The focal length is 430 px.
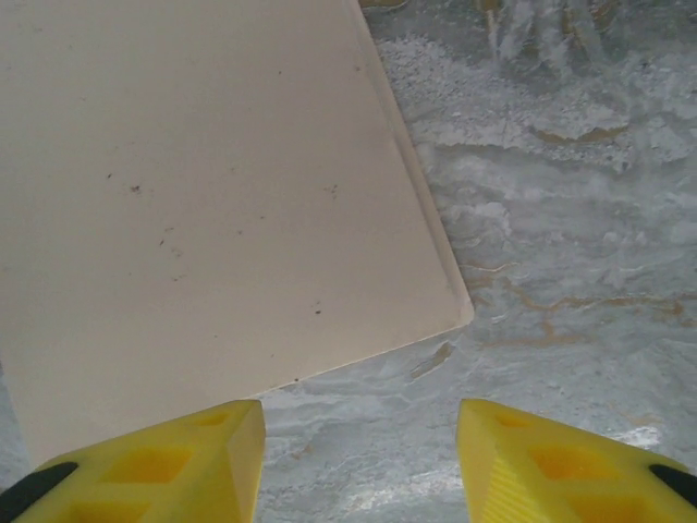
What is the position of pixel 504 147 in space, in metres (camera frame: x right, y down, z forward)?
(0.067, -0.051, 0.190)

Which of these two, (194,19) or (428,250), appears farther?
(194,19)

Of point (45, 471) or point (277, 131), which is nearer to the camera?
point (45, 471)

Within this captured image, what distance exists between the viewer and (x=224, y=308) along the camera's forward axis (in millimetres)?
221

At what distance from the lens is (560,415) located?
0.19m

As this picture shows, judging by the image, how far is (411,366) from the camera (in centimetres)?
20.0

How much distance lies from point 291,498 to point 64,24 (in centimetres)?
28.8

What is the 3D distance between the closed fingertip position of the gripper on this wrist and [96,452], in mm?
50

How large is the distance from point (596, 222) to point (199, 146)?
19.4 centimetres

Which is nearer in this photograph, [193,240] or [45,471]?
[45,471]

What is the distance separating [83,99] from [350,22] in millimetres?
156

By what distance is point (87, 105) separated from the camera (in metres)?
0.24

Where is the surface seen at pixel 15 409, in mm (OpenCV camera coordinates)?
(-202, 88, 252)

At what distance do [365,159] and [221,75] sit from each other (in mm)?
89

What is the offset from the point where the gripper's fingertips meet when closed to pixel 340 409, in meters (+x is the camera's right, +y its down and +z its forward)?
(-0.008, 0.037, 0.115)

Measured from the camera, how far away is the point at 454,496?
0.20m

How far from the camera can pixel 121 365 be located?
0.23m

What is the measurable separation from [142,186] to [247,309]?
3.54 inches

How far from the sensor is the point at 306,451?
21.2 cm

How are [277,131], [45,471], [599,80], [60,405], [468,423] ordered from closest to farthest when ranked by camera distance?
[45,471] → [468,423] → [599,80] → [277,131] → [60,405]

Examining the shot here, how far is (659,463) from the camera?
6.3cm

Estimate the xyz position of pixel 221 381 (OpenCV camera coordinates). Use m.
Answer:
(-0.069, 0.062, 0.222)

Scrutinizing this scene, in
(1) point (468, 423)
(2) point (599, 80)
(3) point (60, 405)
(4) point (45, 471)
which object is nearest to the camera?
(4) point (45, 471)

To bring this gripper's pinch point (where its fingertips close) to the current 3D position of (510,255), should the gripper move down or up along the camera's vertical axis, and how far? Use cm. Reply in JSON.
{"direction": "up", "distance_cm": 3.8}

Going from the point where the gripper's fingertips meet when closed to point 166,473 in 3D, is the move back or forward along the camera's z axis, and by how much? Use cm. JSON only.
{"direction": "back", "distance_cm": 2.1}

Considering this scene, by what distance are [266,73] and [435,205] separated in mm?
108

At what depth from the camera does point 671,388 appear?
0.581 ft
